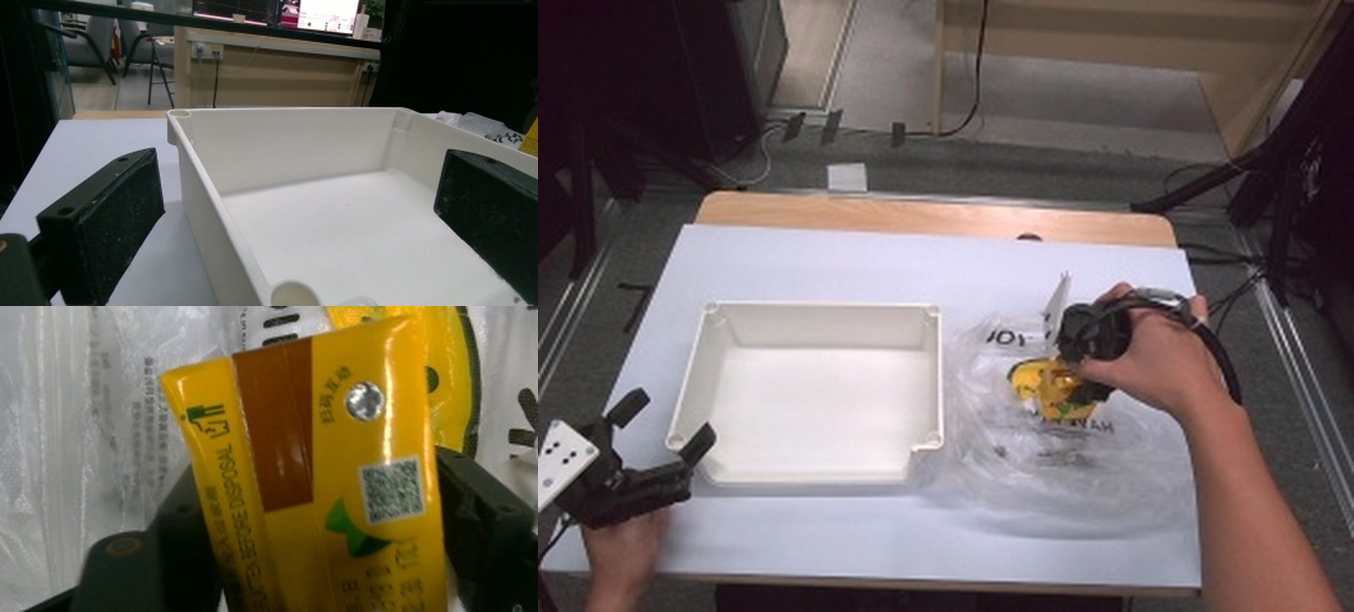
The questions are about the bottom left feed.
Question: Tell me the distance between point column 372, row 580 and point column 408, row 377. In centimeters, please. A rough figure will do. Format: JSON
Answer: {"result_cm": 4}

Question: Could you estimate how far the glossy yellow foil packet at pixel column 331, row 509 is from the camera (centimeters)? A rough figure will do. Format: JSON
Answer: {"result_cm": 7}

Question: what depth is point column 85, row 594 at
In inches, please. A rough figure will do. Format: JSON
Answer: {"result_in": 2}

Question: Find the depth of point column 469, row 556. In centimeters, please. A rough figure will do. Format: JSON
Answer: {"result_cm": 7}

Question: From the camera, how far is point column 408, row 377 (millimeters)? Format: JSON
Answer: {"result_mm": 63}

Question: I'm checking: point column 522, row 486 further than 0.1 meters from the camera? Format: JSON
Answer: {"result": true}

